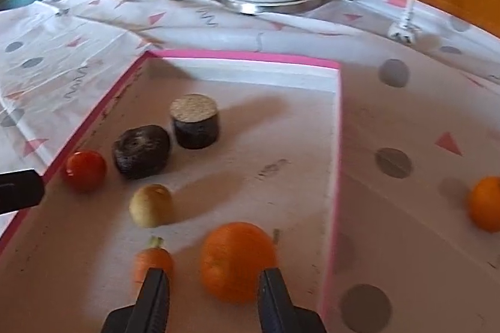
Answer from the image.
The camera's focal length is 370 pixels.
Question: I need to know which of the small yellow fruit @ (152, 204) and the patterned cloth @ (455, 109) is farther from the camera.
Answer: The patterned cloth.

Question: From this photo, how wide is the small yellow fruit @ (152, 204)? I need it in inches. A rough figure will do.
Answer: 1 inch.

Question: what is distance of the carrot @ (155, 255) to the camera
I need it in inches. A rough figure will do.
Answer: 8 inches.

